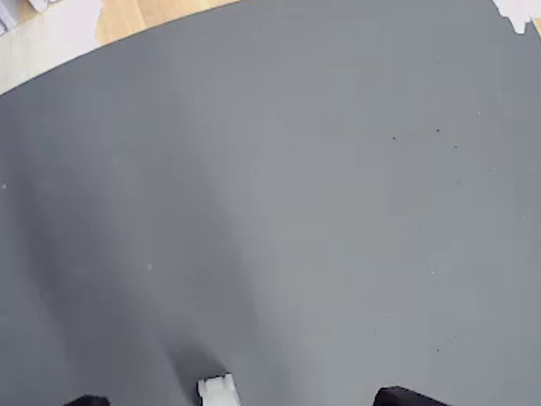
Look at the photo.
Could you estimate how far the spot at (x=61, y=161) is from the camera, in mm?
It's 133 mm away.
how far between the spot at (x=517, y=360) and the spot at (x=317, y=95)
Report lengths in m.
roughly 0.167 m
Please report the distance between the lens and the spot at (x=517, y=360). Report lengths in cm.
15.7 cm, roughly.
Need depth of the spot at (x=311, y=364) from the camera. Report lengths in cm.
Estimated at 14.0 cm.
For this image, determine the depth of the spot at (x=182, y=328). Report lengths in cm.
About 13.4 cm.
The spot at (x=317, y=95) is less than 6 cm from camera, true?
no
